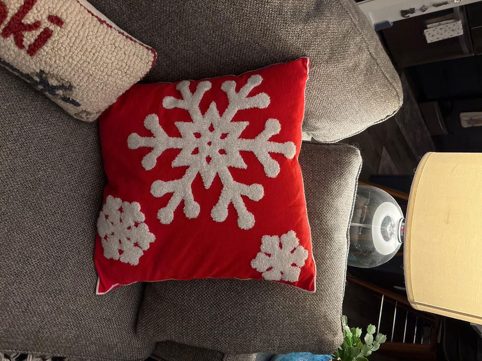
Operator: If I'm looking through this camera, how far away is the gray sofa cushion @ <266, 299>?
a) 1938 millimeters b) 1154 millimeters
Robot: b) 1154 millimeters
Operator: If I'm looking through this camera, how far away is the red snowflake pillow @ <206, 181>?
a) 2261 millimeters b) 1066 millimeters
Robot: b) 1066 millimeters
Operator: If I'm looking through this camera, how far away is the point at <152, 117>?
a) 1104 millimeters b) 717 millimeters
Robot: a) 1104 millimeters
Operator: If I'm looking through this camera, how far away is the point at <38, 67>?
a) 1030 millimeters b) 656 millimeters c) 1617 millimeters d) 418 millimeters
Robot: a) 1030 millimeters
